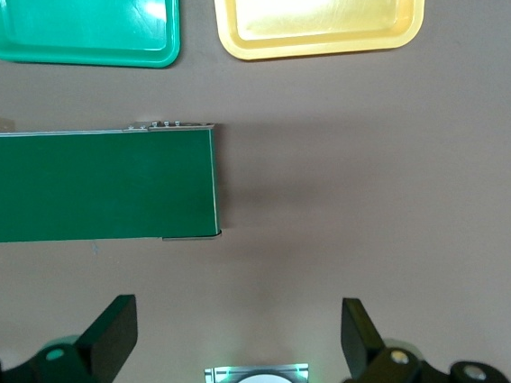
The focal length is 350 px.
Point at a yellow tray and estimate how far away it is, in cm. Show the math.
Position in the image: (278, 8)
Endpoints: (216, 10), (423, 10)
Size in pixels = 423 − 216 = 207 px
Real size ≈ 26.4 cm
Distance from the camera = focal length × real size ÷ size in pixels = 350 × 26.4 ÷ 207 = 44.6 cm
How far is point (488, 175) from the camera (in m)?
0.544
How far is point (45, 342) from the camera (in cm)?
62.4
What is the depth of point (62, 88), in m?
0.484
